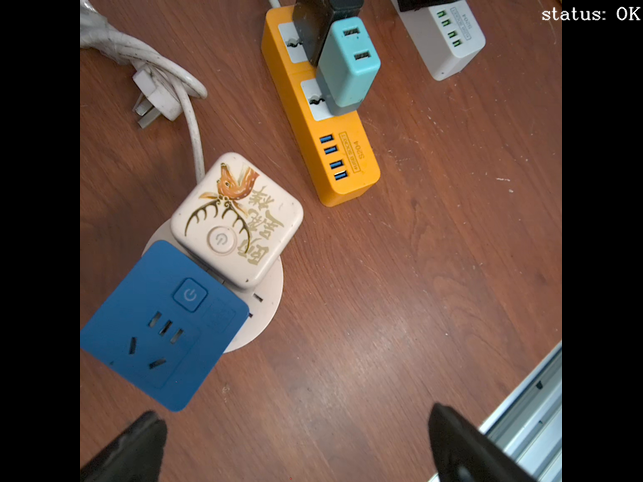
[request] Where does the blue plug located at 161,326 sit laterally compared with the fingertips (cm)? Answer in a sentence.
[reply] The left/right displacement of the blue plug located at 161,326 relative to the tool tip is 6.8 cm left.
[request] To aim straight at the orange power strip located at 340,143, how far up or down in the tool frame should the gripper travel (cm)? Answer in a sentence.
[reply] The up/down move of the end effector in its own frame that lines it up with the orange power strip located at 340,143 is 5.9 cm up.
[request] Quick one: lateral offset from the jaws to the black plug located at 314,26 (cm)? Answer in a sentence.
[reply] The horizontal offset in the image from the tool tip to the black plug located at 314,26 is 1.0 cm right.
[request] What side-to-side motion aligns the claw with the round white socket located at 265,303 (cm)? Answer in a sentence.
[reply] The lateral offset of the round white socket located at 265,303 from the gripper fingertips is 2.7 cm left.
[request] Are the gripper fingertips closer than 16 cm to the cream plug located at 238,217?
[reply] Yes
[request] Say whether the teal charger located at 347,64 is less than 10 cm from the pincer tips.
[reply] No
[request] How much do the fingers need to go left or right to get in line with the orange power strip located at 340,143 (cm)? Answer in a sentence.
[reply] The off-center distance of the orange power strip located at 340,143 from the gripper centerline is 3.2 cm right.
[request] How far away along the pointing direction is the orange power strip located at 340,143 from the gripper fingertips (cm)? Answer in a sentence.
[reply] The orange power strip located at 340,143 lies ahead of the gripper tips, along the gripper axis, by 18.9 cm.
